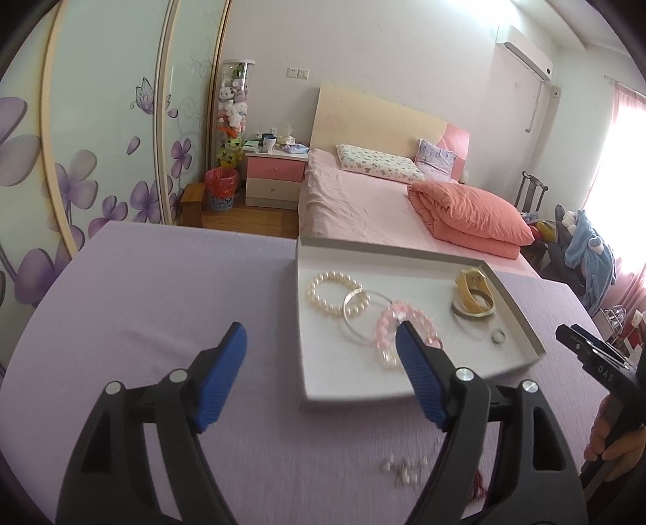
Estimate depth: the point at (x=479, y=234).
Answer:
Close to 1.078 metres.
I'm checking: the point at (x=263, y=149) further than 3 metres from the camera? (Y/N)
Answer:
N
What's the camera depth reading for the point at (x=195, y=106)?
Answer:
I'd estimate 1.345 metres.
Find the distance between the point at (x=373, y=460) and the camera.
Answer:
Roughly 0.150 metres.
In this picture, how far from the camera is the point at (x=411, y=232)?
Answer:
It's 1.155 metres away.
